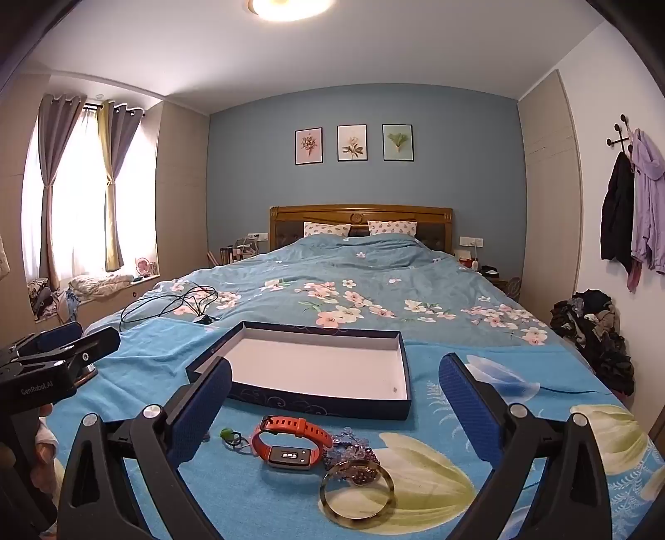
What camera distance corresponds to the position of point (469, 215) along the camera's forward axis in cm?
215.6

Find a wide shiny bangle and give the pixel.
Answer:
(357, 494)

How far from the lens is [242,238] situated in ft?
9.019

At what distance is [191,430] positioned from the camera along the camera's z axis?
62 mm

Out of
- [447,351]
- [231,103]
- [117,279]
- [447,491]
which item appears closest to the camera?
[447,491]

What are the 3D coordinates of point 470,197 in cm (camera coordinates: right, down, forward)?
(132.1, -87.1, 211.2)

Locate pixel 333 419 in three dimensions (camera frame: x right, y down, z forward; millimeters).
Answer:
(0, 152, 269)

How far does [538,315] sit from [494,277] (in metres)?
0.580

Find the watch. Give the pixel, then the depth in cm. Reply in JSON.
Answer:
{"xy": [290, 442], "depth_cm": 23.2}

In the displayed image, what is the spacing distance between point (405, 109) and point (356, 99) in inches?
20.22

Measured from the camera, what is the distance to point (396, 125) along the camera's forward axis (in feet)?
6.842

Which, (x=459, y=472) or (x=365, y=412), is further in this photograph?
(x=365, y=412)

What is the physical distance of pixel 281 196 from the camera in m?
2.529

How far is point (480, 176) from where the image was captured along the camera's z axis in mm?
2026

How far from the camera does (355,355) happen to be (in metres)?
0.410

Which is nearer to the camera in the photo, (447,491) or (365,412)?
(447,491)

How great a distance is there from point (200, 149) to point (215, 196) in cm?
64.9

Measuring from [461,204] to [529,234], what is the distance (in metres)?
0.795

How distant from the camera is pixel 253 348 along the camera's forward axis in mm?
428

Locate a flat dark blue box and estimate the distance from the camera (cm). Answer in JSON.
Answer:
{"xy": [320, 403], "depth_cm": 27.0}
